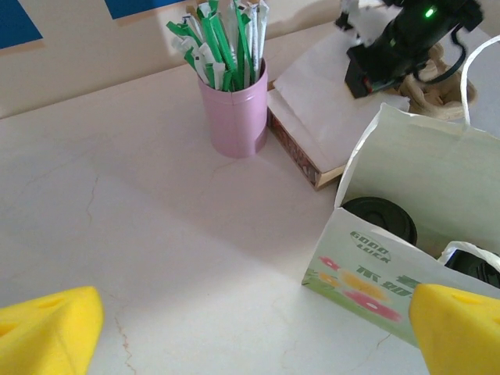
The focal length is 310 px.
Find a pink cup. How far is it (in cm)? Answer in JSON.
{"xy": [237, 113], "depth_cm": 45.4}
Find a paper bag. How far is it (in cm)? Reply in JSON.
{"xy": [434, 167], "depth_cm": 28.9}
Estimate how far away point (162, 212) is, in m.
0.501
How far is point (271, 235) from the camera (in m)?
0.476
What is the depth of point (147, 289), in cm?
44.0
